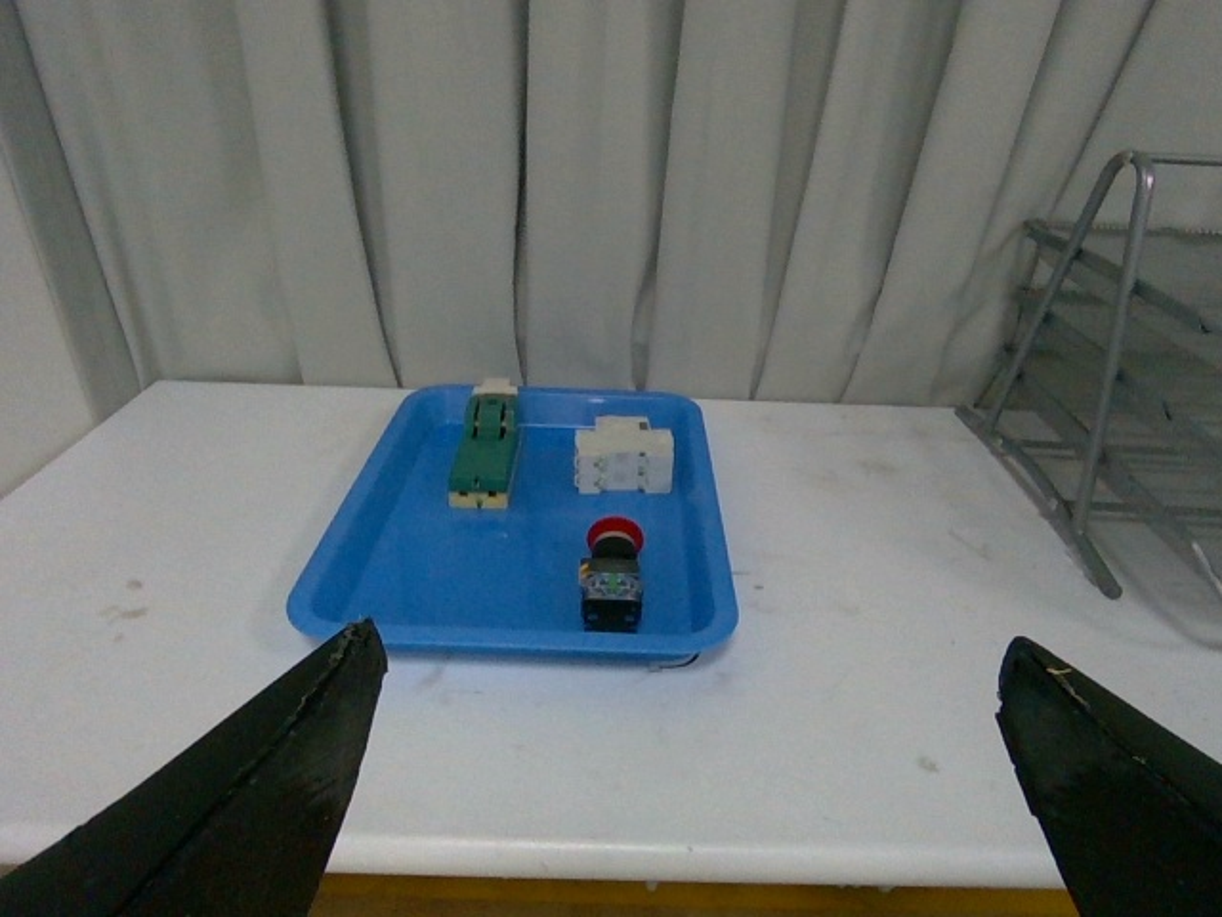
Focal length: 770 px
Hey, how wide's the white terminal block near [621, 453], in cm? -> 7.3
Please tell me whether the blue tray near [451, 581] or the white terminal block near [621, 453] is farther from the camera. -> white terminal block
